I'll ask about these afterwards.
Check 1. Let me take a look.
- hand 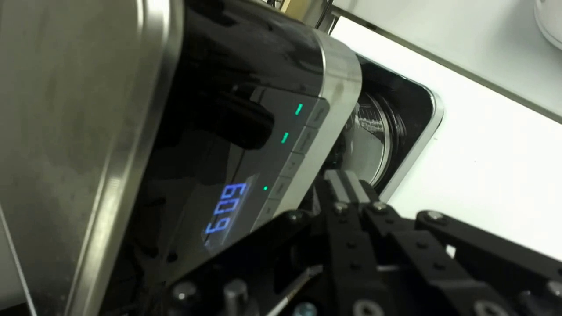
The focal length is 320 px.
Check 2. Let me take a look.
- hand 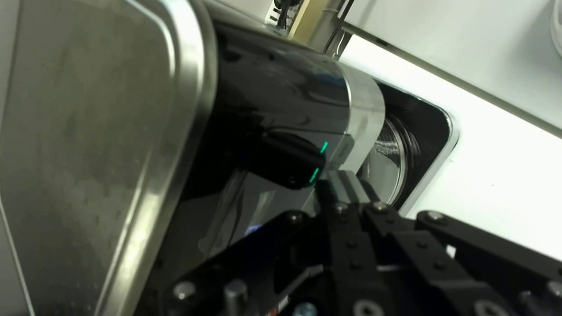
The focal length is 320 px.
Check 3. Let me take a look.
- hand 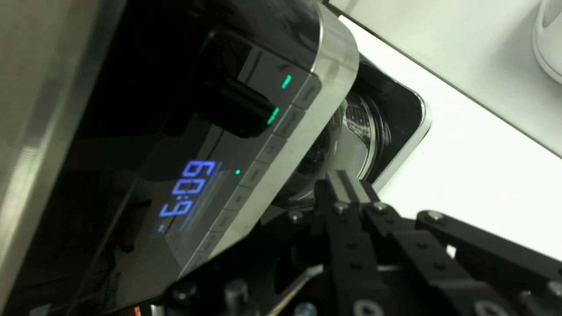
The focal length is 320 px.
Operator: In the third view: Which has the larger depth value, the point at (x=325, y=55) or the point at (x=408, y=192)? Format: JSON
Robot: {"answer": "point at (x=408, y=192)"}
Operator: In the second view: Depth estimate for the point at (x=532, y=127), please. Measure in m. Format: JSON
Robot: {"answer_m": 0.318}
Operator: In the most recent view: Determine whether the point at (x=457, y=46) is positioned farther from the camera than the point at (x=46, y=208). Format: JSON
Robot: {"answer": true}
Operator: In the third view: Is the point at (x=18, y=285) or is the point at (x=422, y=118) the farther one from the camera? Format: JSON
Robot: {"answer": "point at (x=422, y=118)"}
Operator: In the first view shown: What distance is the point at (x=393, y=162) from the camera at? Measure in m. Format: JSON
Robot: {"answer_m": 0.347}
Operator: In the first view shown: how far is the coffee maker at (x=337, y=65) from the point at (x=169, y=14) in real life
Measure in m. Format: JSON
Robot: {"answer_m": 0.098}
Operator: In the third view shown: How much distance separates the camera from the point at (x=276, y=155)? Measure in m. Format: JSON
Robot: {"answer_m": 0.163}
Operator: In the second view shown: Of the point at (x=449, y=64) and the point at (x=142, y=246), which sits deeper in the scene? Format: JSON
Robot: {"answer": "point at (x=449, y=64)"}
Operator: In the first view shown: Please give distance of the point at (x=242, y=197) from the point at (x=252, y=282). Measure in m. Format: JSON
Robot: {"answer_m": 0.076}
